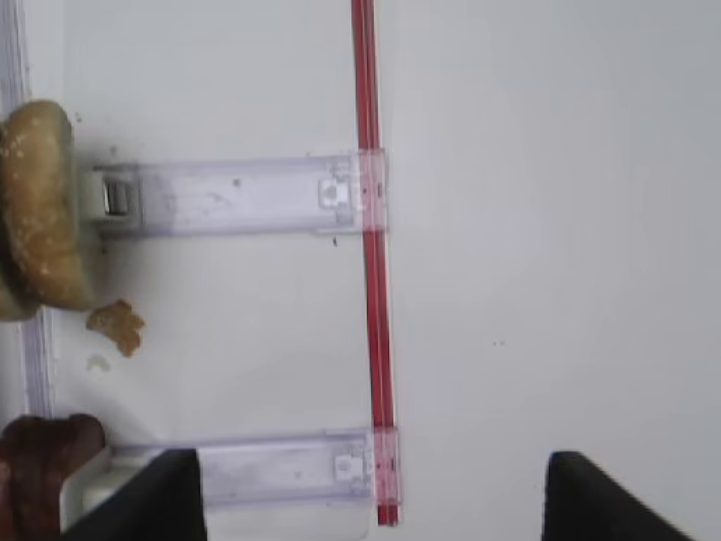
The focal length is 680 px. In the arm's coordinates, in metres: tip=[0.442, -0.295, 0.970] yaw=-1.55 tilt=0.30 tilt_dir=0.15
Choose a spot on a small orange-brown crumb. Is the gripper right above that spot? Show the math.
Small orange-brown crumb: at (114, 321)
Where the gripper would land: (387, 349)
Gap right in the picture ≈ -0.130 m
Gap up in the picture ≈ 0.013 m
Picture right, in the arm's axes = (cos(yaw), sin(yaw)) = (cos(-1.55), sin(-1.55)) = (0.021, -1.000)
Picture up, in the arm's axes = (-sin(yaw), cos(yaw)) = (1.000, 0.021)
Move = gap right × picture right + gap up × picture up = -0.130 × (0.021, -1.000) + 0.013 × (1.000, 0.021) = (0.010, 0.130) m
New position = tip + move = (0.442, -0.295) + (0.010, 0.130) = (0.452, -0.165) m
Distance to move = √(0.010² + 0.130²) = 0.130 m
Lined up (within 0.02 m)? 0.130 ≥ 0.02, so no
